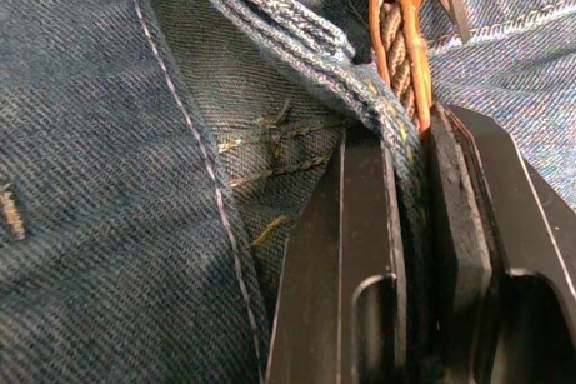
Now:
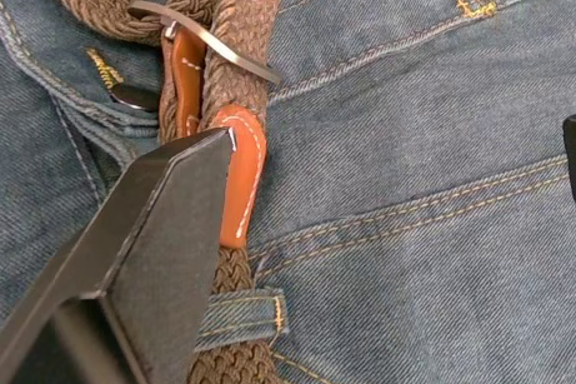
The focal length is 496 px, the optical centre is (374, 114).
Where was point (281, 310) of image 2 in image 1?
hidden
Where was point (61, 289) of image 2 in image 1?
on the gripper
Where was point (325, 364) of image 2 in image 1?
out of view
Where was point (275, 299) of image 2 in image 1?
hidden
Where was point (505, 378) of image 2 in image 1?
out of view
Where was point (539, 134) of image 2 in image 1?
out of view
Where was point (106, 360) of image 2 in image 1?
on the gripper
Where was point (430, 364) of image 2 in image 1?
out of view
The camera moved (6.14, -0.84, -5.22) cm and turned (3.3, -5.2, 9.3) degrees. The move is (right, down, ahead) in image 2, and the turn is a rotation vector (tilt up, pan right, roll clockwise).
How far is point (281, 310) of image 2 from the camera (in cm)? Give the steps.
In image 1: hidden, so can't triangulate
Estimated depth ≈ 14.3 cm
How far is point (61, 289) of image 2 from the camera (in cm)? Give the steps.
In image 1: it moves with the camera, so can't triangulate
Estimated depth ≈ 5.6 cm
